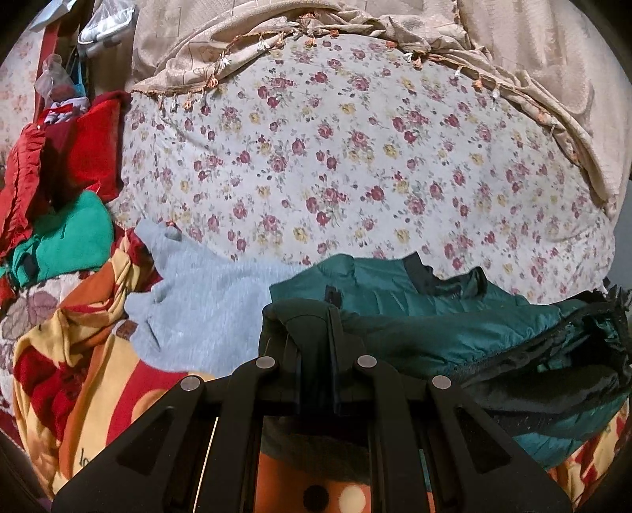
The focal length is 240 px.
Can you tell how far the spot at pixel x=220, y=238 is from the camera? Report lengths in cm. 42.0cm
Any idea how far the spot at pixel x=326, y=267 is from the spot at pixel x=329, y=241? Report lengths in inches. 2.8in
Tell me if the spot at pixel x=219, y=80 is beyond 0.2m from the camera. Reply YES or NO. YES
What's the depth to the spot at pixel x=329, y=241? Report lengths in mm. 402mm
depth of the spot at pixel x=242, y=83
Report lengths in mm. 369mm
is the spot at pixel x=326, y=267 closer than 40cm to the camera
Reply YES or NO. YES
